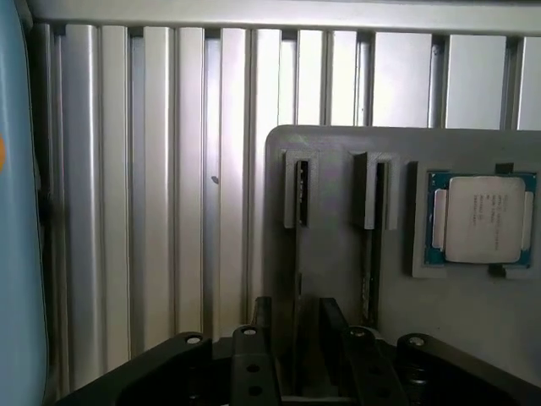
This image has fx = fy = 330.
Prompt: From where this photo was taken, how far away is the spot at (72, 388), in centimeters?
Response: about 18.6 cm

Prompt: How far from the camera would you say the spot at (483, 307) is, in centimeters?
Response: about 17.6 cm

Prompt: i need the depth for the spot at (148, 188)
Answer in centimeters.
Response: about 18.0 cm

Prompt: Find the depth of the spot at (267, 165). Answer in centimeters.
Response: about 17.3 cm

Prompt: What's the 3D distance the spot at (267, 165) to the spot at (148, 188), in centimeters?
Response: about 6.6 cm

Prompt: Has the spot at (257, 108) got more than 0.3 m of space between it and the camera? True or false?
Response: false

